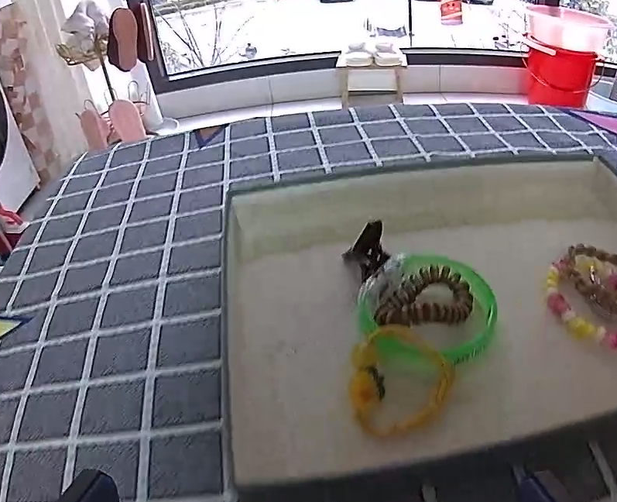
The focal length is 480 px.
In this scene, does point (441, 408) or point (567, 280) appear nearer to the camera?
point (441, 408)

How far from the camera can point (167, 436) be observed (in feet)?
0.700

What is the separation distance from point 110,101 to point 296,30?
82.2 cm

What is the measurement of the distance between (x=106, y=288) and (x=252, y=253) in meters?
0.105

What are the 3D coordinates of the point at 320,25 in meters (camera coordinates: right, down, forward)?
(0.049, -0.985, 1.908)

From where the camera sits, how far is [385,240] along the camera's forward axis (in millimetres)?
309

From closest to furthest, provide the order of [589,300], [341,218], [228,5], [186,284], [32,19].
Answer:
[589,300] → [186,284] → [341,218] → [32,19] → [228,5]

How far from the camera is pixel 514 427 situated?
0.638 feet

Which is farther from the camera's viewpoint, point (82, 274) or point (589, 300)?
point (82, 274)

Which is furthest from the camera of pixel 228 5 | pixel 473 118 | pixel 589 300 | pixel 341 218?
pixel 228 5

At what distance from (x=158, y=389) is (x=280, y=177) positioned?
0.703 ft

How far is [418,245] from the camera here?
30.2 centimetres

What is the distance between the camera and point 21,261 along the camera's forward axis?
35.0 cm

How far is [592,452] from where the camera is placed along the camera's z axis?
179 mm

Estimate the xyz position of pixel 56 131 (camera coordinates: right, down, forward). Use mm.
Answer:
(-1014, -526, 1718)

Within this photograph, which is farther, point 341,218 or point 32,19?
point 32,19

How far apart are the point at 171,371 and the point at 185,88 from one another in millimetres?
1974

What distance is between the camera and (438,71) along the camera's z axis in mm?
1937

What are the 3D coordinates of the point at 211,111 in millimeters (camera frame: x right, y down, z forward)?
(-428, -633, 2057)

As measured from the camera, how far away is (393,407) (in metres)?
0.210

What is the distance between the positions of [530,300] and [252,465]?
0.180 meters

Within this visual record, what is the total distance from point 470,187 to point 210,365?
0.704ft

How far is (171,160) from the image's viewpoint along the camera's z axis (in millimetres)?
449
